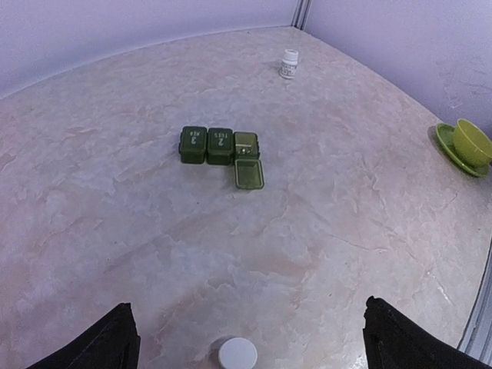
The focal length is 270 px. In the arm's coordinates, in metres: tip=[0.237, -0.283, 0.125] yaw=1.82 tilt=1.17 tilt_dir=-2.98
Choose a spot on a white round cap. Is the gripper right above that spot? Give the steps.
White round cap: pixel (238, 354)
Spot straight below the gripper: (223, 348)
Gap right in the image ≈ 0.011 m
Gap up in the image ≈ -0.004 m
Image right, in the arm's axes = (cos(yaw), sin(yaw)) = (cos(1.82), sin(1.82)) = (-0.247, 0.969)
Image up, in the arm's axes = (-sin(yaw), cos(yaw)) = (-0.969, -0.247)
Move = gap right × image right + gap up × image up = 0.011 × (-0.247, 0.969) + (-0.004) × (-0.969, -0.247) = (0.001, 0.012) m
Target = tip + move = (0.237, -0.283) + (0.001, 0.012) = (0.238, -0.271) m
Length of the move = √(0.001² + 0.012²) = 0.012 m
Lined up (within 0.02 m)? 0.012 < 0.02, so yes
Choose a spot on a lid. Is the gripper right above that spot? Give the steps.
Lid: pixel (248, 169)
Spot straight below the gripper: (223, 348)
Gap right in the image ≈ 0.020 m
Gap up in the image ≈ 0.176 m
Image right, in the arm's axes = (cos(yaw), sin(yaw)) = (cos(1.82), sin(1.82)) = (-0.247, 0.969)
Image up, in the arm's axes = (-sin(yaw), cos(yaw)) = (-0.969, -0.247)
Move = gap right × image right + gap up × image up = 0.020 × (-0.247, 0.969) + 0.176 × (-0.969, -0.247) = (-0.175, -0.024) m
Target = tip + move = (0.237, -0.283) + (-0.175, -0.024) = (0.062, -0.307) m
Length of the move = √((-0.175)² + (-0.024)²) = 0.177 m
Lined up (within 0.02 m)? 0.177 ≥ 0.02, so no
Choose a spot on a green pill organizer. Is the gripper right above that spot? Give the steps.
Green pill organizer: pixel (194, 136)
Spot straight below the gripper: (223, 348)
Gap right in the image ≈ -0.042 m
Gap up in the image ≈ 0.212 m
Image right, in the arm's axes = (cos(yaw), sin(yaw)) = (cos(1.82), sin(1.82)) = (-0.247, 0.969)
Image up, in the arm's axes = (-sin(yaw), cos(yaw)) = (-0.969, -0.247)
Move = gap right × image right + gap up × image up = -0.042 × (-0.247, 0.969) + 0.212 × (-0.969, -0.247) = (-0.195, -0.093) m
Target = tip + move = (0.237, -0.283) + (-0.195, -0.093) = (0.042, -0.376) m
Length of the move = √((-0.195)² + (-0.093)²) = 0.216 m
Lined up (within 0.02 m)? 0.216 ≥ 0.02, so no
